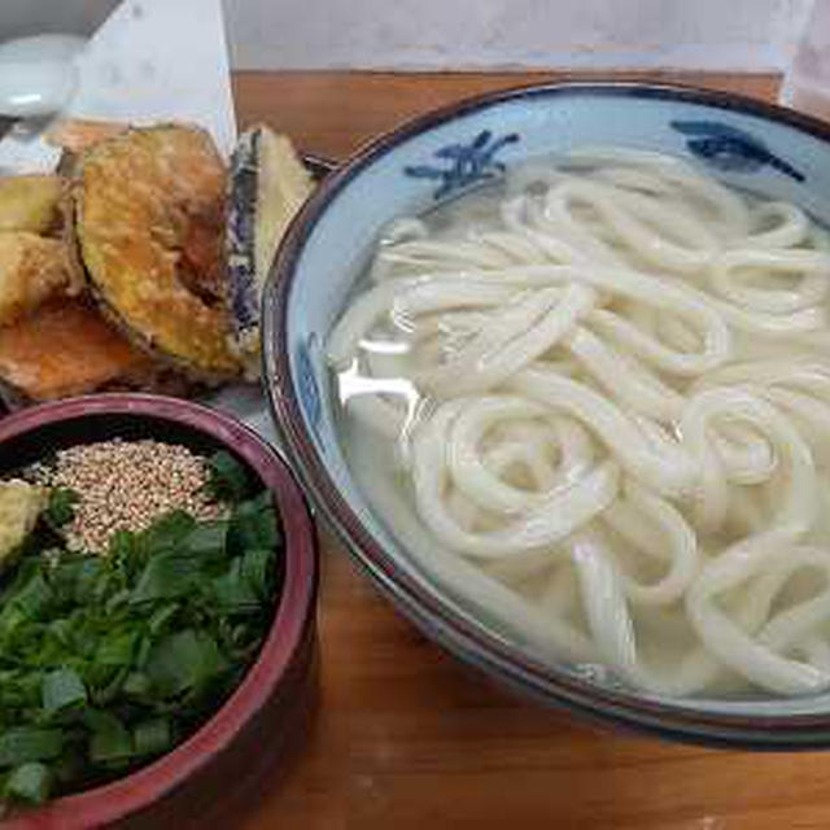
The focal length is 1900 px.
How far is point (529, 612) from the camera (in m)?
0.525
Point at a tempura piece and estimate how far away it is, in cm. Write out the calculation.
Location: (158, 244)
Edge pixels: (132, 130), (192, 376)
Size in the image = sqrt((192 - 132)^2 + (376 - 130)^2) = 253 px
Actual size: about 8.5 cm
Depth = focal length * actual size / size in the image = 1900 * 8.5 / 253 = 63.8 cm
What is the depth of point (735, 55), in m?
0.757
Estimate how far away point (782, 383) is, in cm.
57.7
